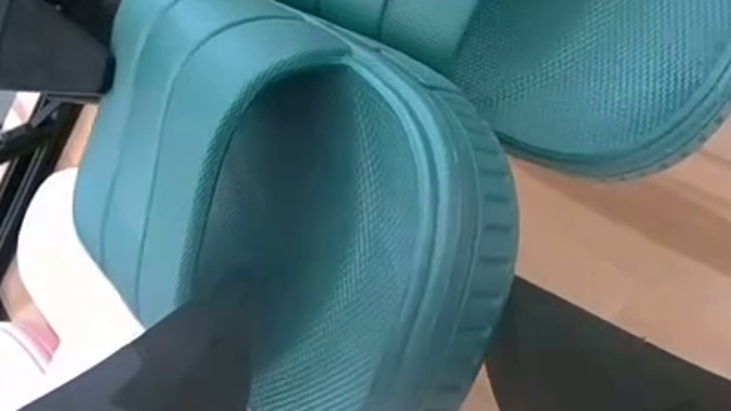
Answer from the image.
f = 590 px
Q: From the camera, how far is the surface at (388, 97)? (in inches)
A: 4.1 inches.
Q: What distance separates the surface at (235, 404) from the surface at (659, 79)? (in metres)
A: 0.124 metres.
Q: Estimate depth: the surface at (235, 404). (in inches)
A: 3.4 inches.
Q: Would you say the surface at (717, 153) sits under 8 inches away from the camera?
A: No.
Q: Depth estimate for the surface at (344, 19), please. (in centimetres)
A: 17.3 centimetres.
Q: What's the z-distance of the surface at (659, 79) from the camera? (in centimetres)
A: 14.8 centimetres.
